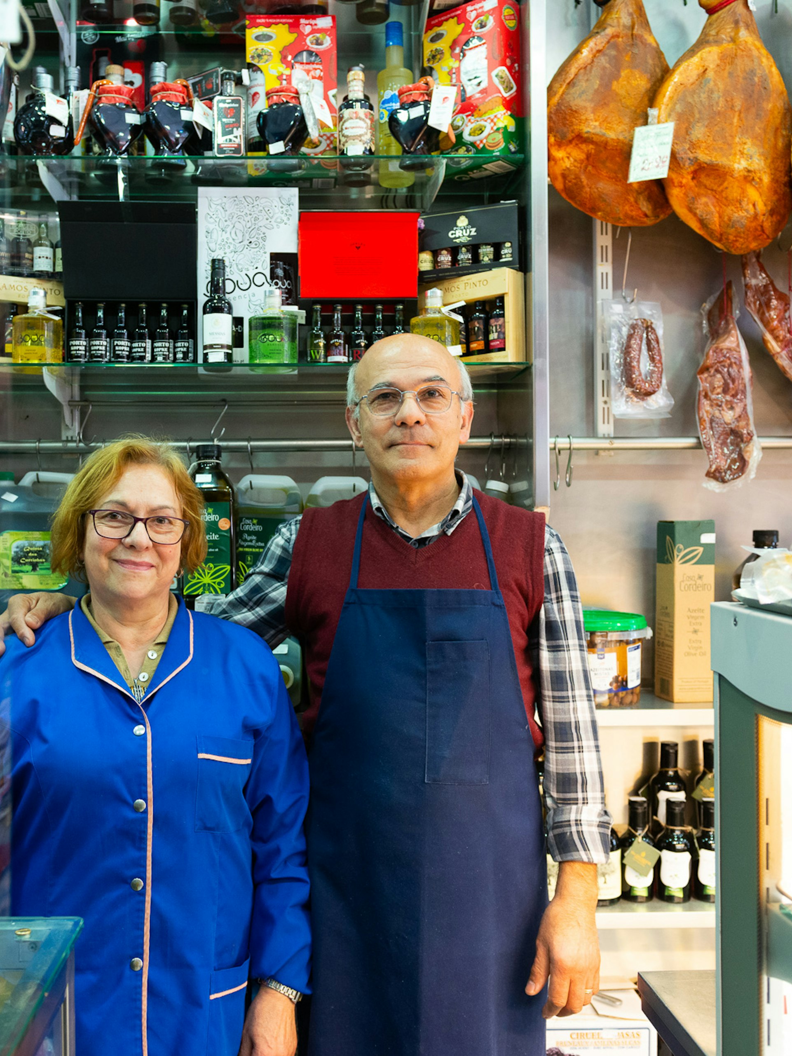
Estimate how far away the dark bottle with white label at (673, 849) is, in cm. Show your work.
Endpoints: (676, 798), (676, 903)
True size ≈ 28.8 cm
Apparent size = 903 - 798 = 105 px
Focal length ≈ 910 px
Depth = focal length * true size / apparent size = 910 * 28.8 / 105 = 249.6 cm
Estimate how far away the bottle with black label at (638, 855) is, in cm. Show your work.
Endpoints: (641, 796), (640, 902)
True size ≈ 28.9 cm
Apparent size = sqrt((641 - 640)^2 + (902 - 796)^2) = 106 px
Depth = focal length * true size / apparent size = 910 * 28.9 / 106 = 248.1 cm
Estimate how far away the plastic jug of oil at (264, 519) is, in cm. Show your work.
Endpoints: (244, 476), (241, 583)
True size ≈ 28.0 cm
Apparent size = sqrt((244 - 241)^2 + (583 - 476)^2) = 107 px
Depth = focal length * true size / apparent size = 910 * 28.0 / 107 = 238.1 cm
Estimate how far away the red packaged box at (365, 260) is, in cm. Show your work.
Endpoints: (298, 255), (417, 255)
True size ≈ 30.8 cm
Apparent size = 417 - 298 = 119 px
Depth = focal length * true size / apparent size = 910 * 30.8 / 119 = 235.5 cm
